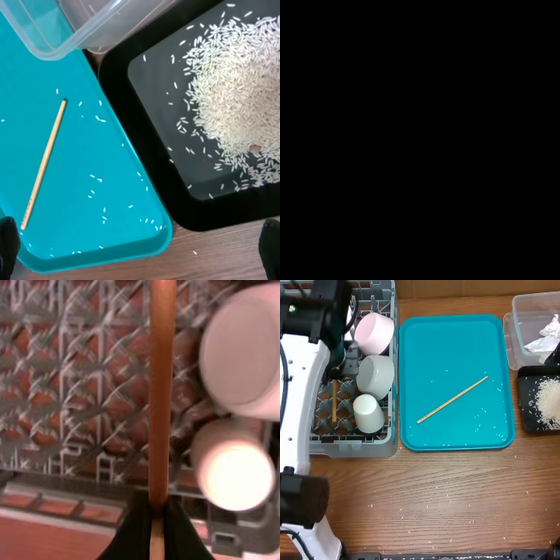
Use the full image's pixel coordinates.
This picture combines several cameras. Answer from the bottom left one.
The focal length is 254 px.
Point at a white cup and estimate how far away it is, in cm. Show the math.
Pixel: (232, 474)
Opposite edges: (196, 476), (267, 454)
Size in pixels = sqrt((267 - 196)^2 + (476 - 454)^2) = 74 px
True size ≈ 5.7 cm
Distance from the camera = focal length * true size / size in pixels = 254 * 5.7 / 74 = 19.6 cm
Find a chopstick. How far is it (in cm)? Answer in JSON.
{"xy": [159, 381], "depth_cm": 7.7}
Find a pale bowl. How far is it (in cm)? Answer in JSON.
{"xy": [265, 350], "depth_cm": 17.7}
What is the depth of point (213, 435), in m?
0.224
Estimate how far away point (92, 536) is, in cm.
38.4
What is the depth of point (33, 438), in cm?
35.0
